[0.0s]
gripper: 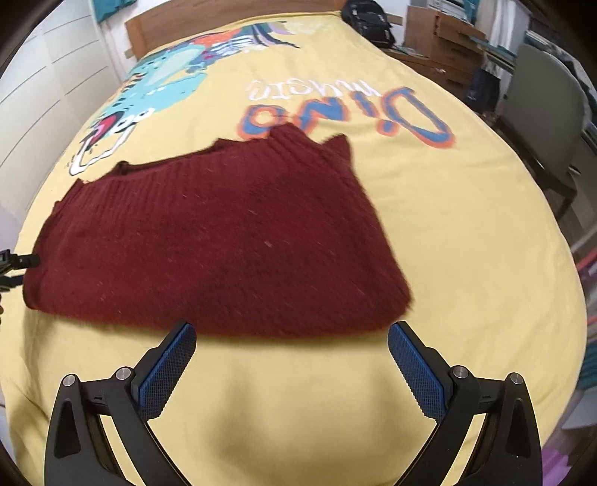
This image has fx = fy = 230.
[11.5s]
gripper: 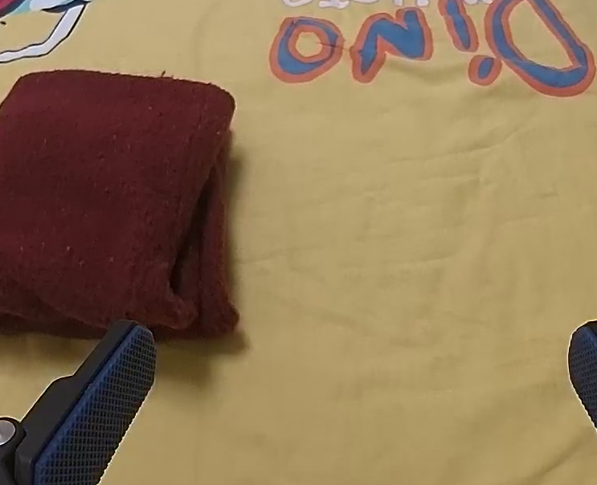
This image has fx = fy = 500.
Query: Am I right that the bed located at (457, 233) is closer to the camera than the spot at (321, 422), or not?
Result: No.
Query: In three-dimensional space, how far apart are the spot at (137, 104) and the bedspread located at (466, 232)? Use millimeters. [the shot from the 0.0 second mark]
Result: 866 mm.
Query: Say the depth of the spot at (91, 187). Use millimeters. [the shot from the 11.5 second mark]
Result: 329 mm.
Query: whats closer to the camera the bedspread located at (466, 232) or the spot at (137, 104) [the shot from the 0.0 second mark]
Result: The bedspread located at (466, 232).
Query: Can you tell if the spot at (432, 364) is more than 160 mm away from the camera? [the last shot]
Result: Yes.
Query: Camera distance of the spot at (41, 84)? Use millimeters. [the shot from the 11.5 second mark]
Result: 387 mm.
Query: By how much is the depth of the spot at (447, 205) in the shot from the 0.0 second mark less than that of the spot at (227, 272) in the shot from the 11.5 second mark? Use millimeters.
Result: 150 mm.
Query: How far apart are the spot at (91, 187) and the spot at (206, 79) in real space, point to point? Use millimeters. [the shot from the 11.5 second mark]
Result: 196 mm.
